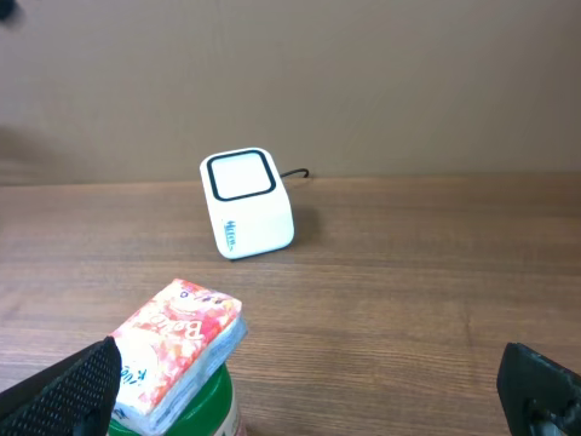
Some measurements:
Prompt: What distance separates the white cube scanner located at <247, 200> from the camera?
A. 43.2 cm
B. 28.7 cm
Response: A. 43.2 cm

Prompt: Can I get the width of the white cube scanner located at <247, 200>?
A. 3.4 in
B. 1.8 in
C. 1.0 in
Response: A. 3.4 in

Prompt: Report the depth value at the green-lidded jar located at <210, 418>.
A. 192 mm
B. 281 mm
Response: A. 192 mm

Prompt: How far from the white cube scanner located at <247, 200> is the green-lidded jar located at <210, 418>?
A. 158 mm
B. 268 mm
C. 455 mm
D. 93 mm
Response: B. 268 mm

